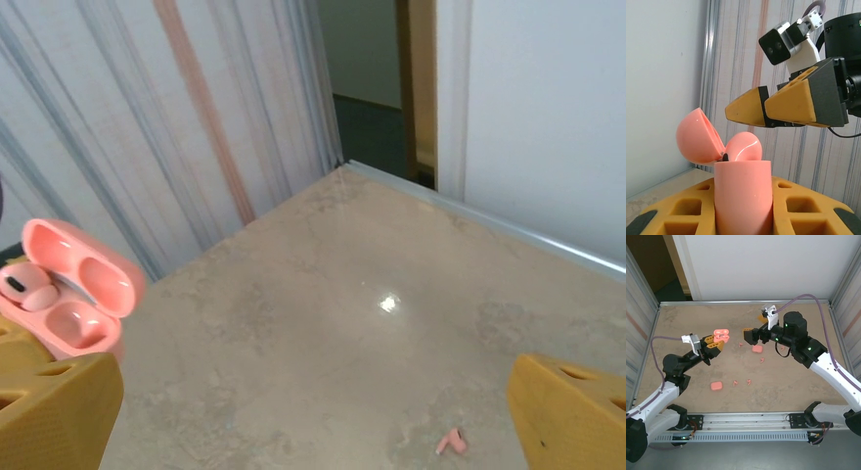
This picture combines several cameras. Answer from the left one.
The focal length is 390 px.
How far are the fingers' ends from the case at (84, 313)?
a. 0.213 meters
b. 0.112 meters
b

